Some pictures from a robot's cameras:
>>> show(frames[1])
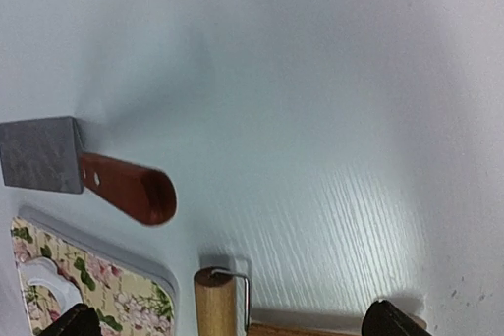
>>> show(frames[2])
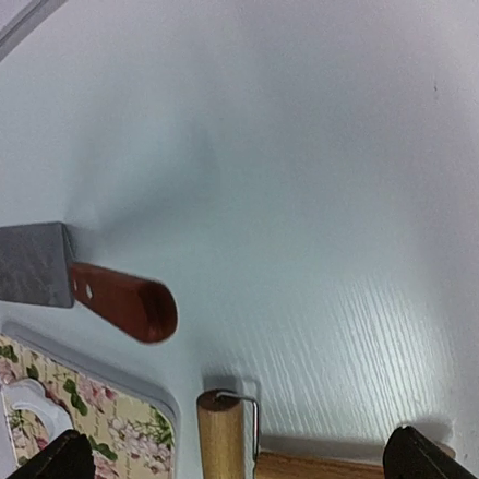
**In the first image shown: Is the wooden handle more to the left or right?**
left

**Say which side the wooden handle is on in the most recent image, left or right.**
left

